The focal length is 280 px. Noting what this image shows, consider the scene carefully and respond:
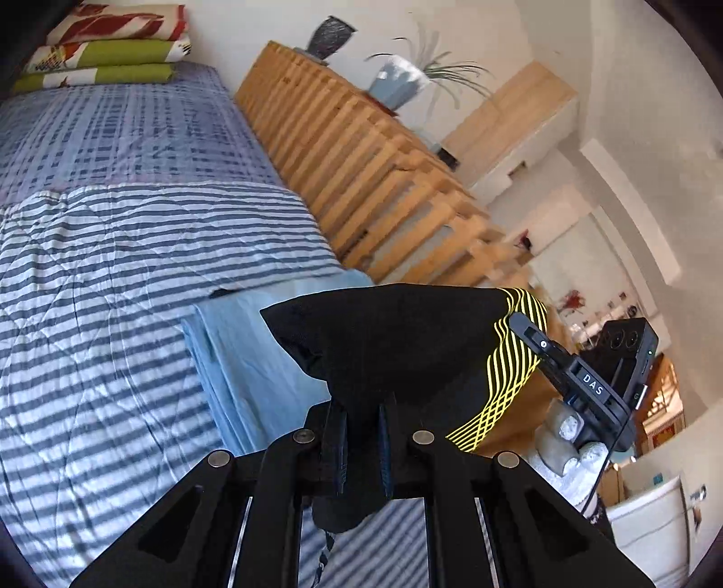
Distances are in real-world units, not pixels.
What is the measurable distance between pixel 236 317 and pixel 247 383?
0.07m

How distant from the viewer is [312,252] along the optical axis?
0.52m

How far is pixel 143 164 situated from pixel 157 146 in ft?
0.27

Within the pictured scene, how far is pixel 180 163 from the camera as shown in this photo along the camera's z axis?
416mm

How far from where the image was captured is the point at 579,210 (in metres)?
3.06

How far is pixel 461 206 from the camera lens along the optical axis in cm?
39.2

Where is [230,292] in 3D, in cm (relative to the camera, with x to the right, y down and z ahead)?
(-18.3, -2.5, 35.4)

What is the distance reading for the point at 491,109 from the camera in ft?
6.58

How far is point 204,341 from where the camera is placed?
24.0 cm

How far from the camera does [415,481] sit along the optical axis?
0.207 ft

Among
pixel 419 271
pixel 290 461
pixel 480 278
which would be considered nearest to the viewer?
pixel 290 461

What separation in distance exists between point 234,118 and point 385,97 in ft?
1.55

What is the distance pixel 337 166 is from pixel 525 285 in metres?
0.42

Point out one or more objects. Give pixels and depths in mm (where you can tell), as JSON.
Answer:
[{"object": "yellow wavy-line band", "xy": [511, 375]}, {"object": "striped quilt", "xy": [113, 294]}, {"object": "folded light blue cloth", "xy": [244, 362], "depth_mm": 250}]

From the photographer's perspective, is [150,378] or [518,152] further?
[518,152]

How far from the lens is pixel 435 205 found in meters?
0.41

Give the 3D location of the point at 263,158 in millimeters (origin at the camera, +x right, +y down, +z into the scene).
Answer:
(-257, -392, 609)

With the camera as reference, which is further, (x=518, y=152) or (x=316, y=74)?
(x=518, y=152)
